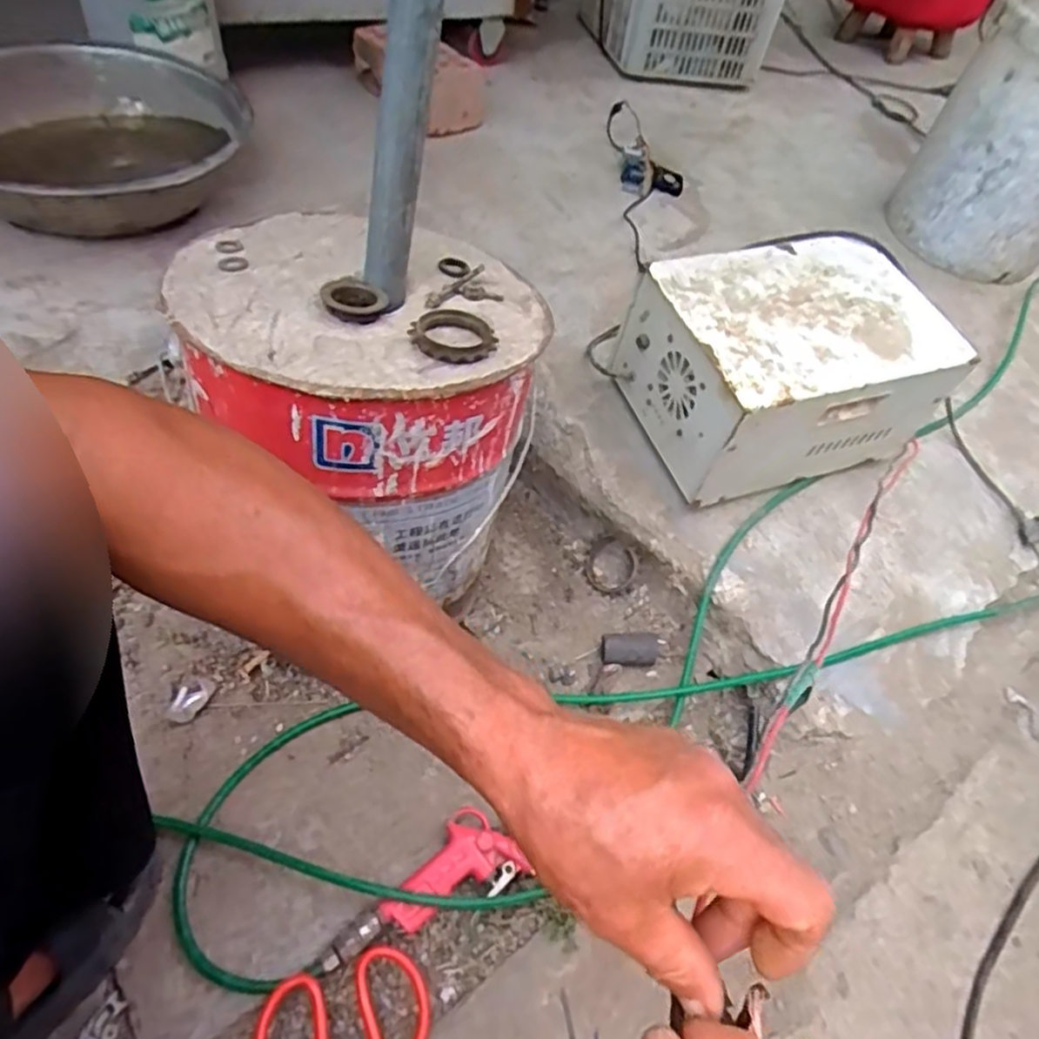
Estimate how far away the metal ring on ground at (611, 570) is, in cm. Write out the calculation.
Edges: (611, 536), (611, 596)
Real span ~ 6.9 cm
Span in pixels = 596 - 536 = 60 px
Focal length ~ 700 px
Distance = focal length * real span / span in pixels = 700 * 6.9 / 60 = 80.5 cm
